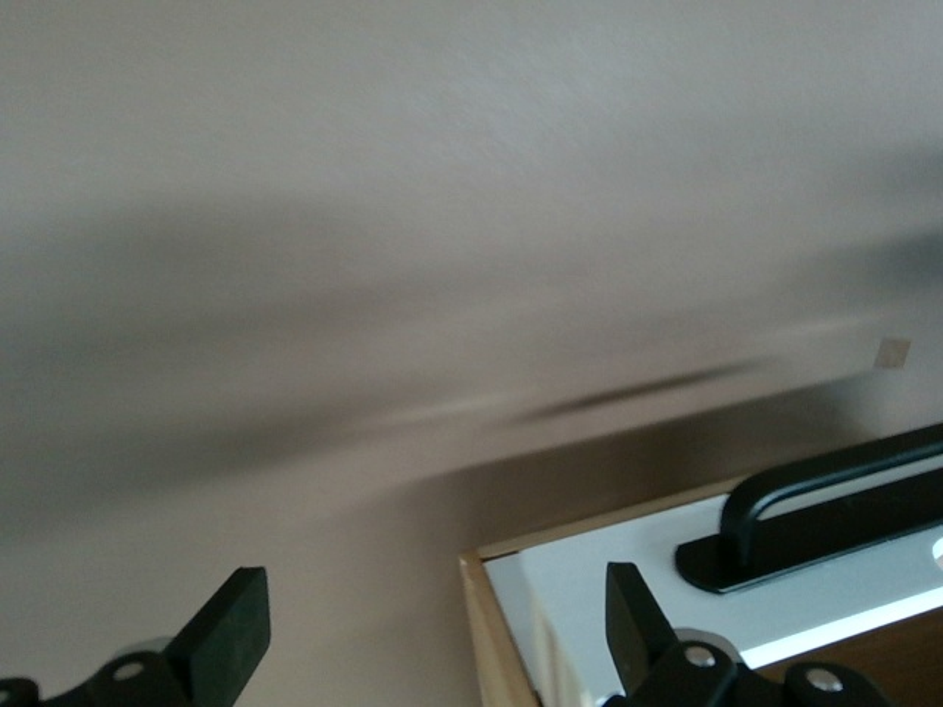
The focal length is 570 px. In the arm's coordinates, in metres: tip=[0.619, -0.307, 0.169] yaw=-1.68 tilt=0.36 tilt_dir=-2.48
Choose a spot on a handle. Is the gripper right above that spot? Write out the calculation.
Handle: pixel (784, 482)
Spot straight below the gripper: (378, 367)
Offset right in the picture ~ 0.143 m
Offset up in the picture ~ -0.007 m
Picture right, in the arm's axes = (cos(yaw), sin(yaw)) = (cos(-1.68), sin(-1.68)) = (-0.109, -0.994)
Picture up, in the arm's axes = (-sin(yaw), cos(yaw)) = (0.994, -0.109)
Move = offset right * picture right + offset up * picture up = 0.143 * (-0.109, -0.994) + (-0.007) * (0.994, -0.109) = (-0.023, -0.141) m
Target = tip + move = (0.619, -0.307) + (-0.023, -0.141) = (0.596, -0.448) m
Distance to move = sqrt((-0.023)**2 + (-0.141)**2) = 0.143 m
Lined up (within 0.02 m)? 0.143 >= 0.02, so no
